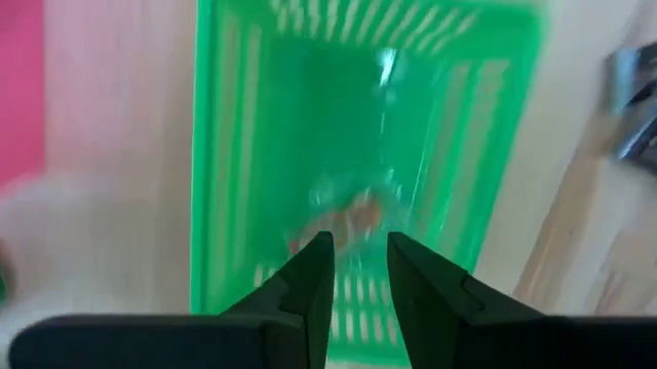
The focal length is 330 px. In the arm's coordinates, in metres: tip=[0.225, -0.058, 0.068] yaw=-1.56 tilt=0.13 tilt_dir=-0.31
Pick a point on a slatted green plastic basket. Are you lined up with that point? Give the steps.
Slatted green plastic basket: at (257, 123)
Going straight down, the gripper lands at: (345, 193)
Offset right in the picture ≈ -0.045 m
Offset up in the picture ≈ 0.037 m
Picture right, in the arm's axes = (cos(yaw), sin(yaw)) = (cos(-1.56), sin(-1.56)) = (0.011, -1.000)
Picture up, in the arm's axes = (-sin(yaw), cos(yaw)) = (1.000, 0.011)
Move = offset right * picture right + offset up * picture up = -0.045 * (0.011, -1.000) + 0.037 * (1.000, 0.011) = (0.037, 0.045) m
Target = tip + move = (0.225, -0.058) + (0.037, 0.045) = (0.262, -0.013) m
Length of the move = sqrt(0.037^2 + 0.045^2) = 0.058 m
Lined up (within 0.02 m)? 0.058 >= 0.02, so no
